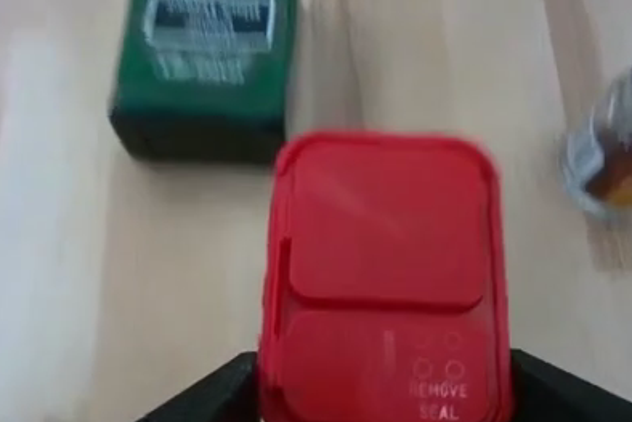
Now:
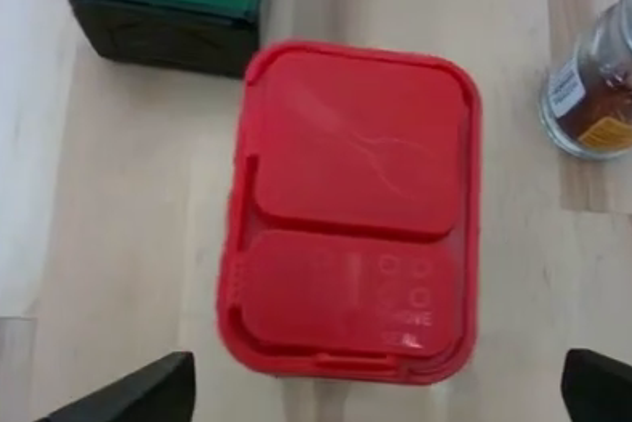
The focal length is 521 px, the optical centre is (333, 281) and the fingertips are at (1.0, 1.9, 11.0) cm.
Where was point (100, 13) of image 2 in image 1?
[137, 126]
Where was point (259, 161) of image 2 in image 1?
[291, 246]
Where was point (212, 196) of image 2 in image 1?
[248, 283]
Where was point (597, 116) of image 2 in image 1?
[619, 179]
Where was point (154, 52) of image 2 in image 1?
[187, 152]
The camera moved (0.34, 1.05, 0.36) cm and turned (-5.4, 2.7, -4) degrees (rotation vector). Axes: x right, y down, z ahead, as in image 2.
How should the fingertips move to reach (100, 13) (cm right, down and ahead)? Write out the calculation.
In image 1: (137, 126)
Lens distortion: small
With the camera's turn undone = (137, 126) rotated by (5.4, -2.7, 4) degrees = (115, 52)
Shift in y = 52 − 13 = 39 px
Pixels from centre = 52 − 281 = -229 px
Depth = (focal length × move down − pixels from centre × move ahead) ÷ shift = (521 × 1.05 − (-229) × 0.36) ÷ 39 = (547.05 − (-82.44)) ÷ 39 = 629.49 ÷ 39 = 16.1 cm
Right of the camera ≈ -7.3 cm
Down from the camera ≈ -8.4 cm
Offset = (right, down, depth) − fingertips = (-7.3, -8.4, 16.1) − (1.0, 1.9, 11.0) = (-8.3, -10.3, 5.1) cm
Between the fingers? no
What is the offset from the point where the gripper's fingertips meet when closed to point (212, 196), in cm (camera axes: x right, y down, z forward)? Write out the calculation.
In image 1: (248, 283)
Lens distortion: small
With the camera's turn undone = (248, 283) rotated by (5.4, -2.7, 4) degrees = (224, 227)
Shift in y = 227 − 196 = 31 px
Pixels from centre = 227 − 281 = -54 px
Depth = (focal length × move down − pixels from centre × move ahead) ÷ shift = (521 × 1.05 − (-54) × 0.36) ÷ 31 = (547.05 − (-19.44)) ÷ 31 = 566.49 ÷ 31 = 18.3 cm
Right of the camera = (x − centre x) × depth ÷ focal length = (212 − 333) × 18.3 ÷ 521 = -4.3 cm
Down from the camera = (y − centre y) × depth ÷ focal length = (196 − 281) × 18.3 ÷ 521 = -3.0 cm
Offset = (right, down, depth) − fingertips = (-4.3, -3.0, 18.3) − (1.0, 1.9, 11.0) = (-5.3, -4.9, 7.3) cm
Between the fingers? no
